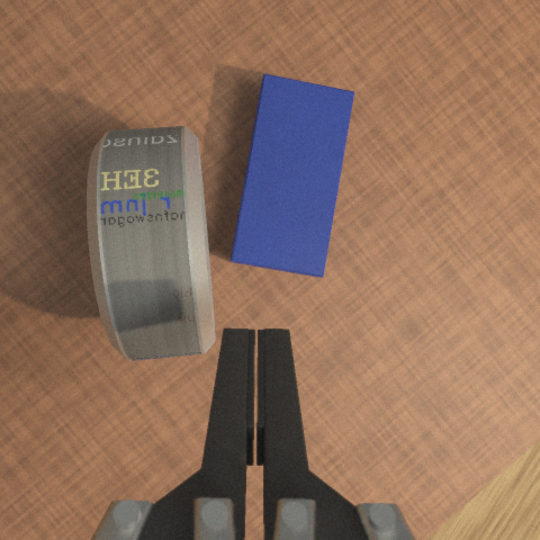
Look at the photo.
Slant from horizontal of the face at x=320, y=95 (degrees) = 0
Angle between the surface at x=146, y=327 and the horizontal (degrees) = 42
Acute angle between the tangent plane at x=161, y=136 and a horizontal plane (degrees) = 54
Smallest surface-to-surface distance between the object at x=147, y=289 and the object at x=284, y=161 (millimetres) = 9
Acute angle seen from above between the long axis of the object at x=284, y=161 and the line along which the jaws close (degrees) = 81
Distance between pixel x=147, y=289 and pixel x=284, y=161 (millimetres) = 93
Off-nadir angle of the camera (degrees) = 6
